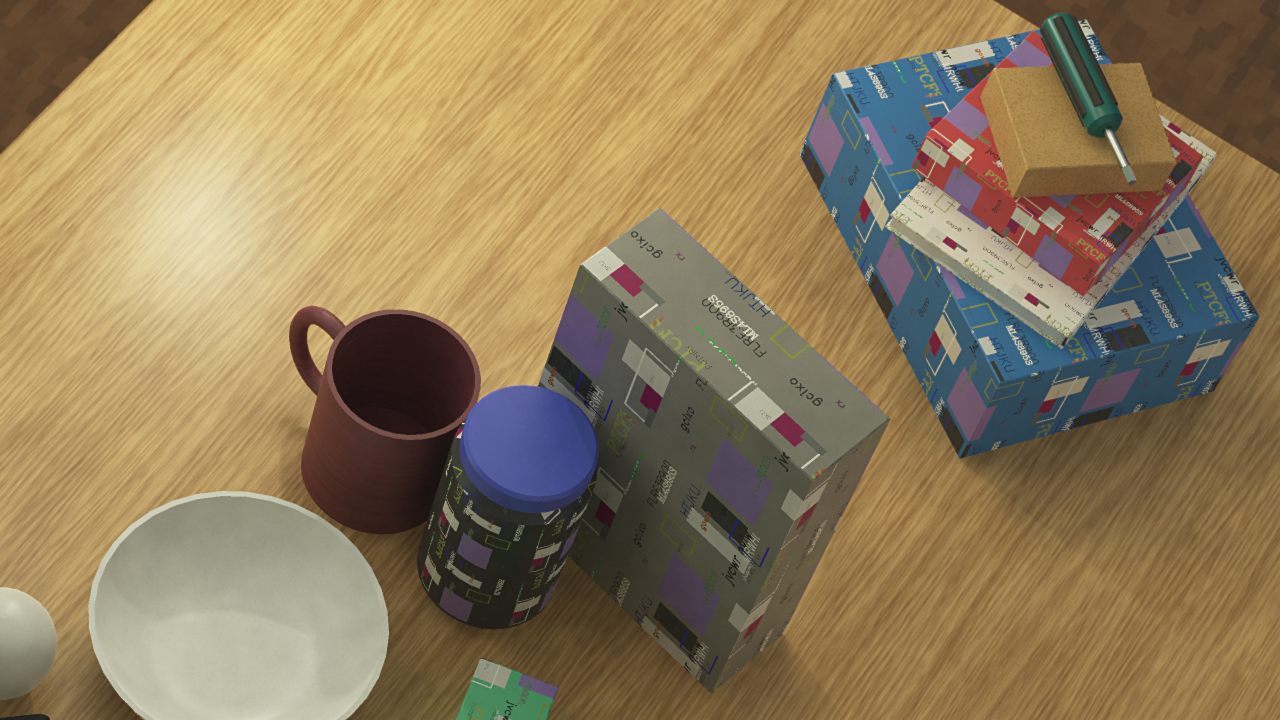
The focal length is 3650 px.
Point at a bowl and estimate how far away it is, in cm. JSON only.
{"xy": [237, 613], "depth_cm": 190.6}
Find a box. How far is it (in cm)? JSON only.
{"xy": [703, 446], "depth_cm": 182.3}
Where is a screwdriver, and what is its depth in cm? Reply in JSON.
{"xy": [1084, 82], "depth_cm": 201.6}
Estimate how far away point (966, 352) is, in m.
2.03
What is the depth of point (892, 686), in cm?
197.3
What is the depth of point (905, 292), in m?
2.08
